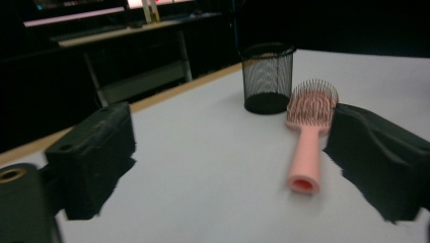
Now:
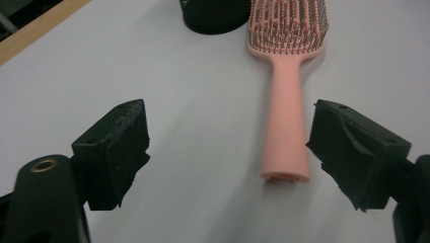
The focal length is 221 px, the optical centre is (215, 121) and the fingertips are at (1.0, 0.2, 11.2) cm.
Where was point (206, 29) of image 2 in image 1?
[258, 111]
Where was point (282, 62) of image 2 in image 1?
[306, 128]
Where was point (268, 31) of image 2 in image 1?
[299, 113]
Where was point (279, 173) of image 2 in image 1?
[298, 178]
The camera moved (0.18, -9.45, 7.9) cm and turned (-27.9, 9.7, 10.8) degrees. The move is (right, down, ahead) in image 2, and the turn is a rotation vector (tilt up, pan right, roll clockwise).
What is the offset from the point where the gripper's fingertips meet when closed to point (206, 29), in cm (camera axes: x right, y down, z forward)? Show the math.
Match in image 1: (258, 111)
Lens distortion: small
With the camera's turn undone = (258, 111) rotated by (27.9, -9.7, -10.8) degrees = (209, -13)
Shift in y = -13 − 29 = -42 px
Pixels from centre = -13 − 121 = -134 px
Depth = (focal length × move down − pixels from centre × move ahead) ÷ shift = (221 × (-9.45) − (-134) × 7.9) ÷ (-42) = (-2088.45 − (-1058.6)) ÷ (-42) = -1029.85 ÷ (-42) = 24.5 cm
Right of the camera = (x − centre x) × depth ÷ focal length = (206 − 215) × 24.5 ÷ 221 = -1.0 cm
Down from the camera = (y − centre y) × depth ÷ focal length = (29 − 121) × 24.5 ÷ 221 = -10.2 cm
Offset = (right, down, depth) − fingertips = (-1.0, -10.2, 24.5) − (1.0, 0.2, 11.2) = (-2.0, -10.4, 13.3) cm
Is that point where the fingertips would close? no
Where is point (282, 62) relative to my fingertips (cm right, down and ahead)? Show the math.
Match in image 1: (306, 128)
Lens distortion: small
With the camera's turn undone = (306, 128) rotated by (27.9, -9.7, -10.8) degrees = (262, 0)
Shift in y = 0 − 62 = -62 px
Pixels from centre = 0 − 121 = -121 px
Depth = (focal length × move down − pixels from centre × move ahead) ÷ shift = (221 × (-9.45) − (-121) × 7.9) ÷ (-62) = (-2088.45 − (-955.9)) ÷ (-62) = -1132.55 ÷ (-62) = 18.3 cm
Right of the camera = (x − centre x) × depth ÷ focal length = (282 − 215) × 18.3 ÷ 221 = 5.5 cm
Down from the camera = (y − centre y) × depth ÷ focal length = (62 − 121) × 18.3 ÷ 221 = -4.9 cm
Offset = (right, down, depth) − fingertips = (5.5, -4.9, 18.3) − (1.0, 0.2, 11.2) = (4.5, -5.1, 7.1) cm
Is that point where the fingertips would close? no
